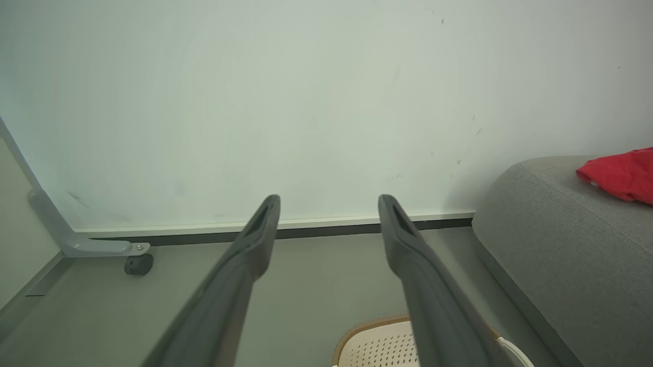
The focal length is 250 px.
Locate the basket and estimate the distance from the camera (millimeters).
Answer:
(377, 344), 440 millimeters

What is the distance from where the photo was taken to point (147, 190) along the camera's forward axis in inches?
23.60

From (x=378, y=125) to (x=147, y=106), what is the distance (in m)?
0.513

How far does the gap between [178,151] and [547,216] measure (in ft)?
2.629

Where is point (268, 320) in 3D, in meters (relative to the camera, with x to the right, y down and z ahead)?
(-0.133, 0.282, 0.546)

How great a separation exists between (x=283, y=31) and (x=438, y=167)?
0.516m

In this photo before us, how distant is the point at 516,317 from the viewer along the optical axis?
572 millimetres

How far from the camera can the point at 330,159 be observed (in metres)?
0.630

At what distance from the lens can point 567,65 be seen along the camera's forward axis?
577 millimetres

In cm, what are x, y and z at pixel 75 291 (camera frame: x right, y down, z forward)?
(-60.1, 23.2, 55.1)

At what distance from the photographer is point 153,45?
0.448 meters

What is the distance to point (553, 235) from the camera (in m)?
0.458

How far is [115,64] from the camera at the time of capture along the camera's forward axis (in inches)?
17.83

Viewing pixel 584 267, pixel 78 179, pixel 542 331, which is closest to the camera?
pixel 584 267

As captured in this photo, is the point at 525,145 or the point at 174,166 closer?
the point at 174,166

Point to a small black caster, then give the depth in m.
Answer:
(139,265), 0.581 m

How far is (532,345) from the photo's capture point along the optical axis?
1.710 ft

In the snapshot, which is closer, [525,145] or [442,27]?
[442,27]

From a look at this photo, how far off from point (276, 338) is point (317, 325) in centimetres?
9.1
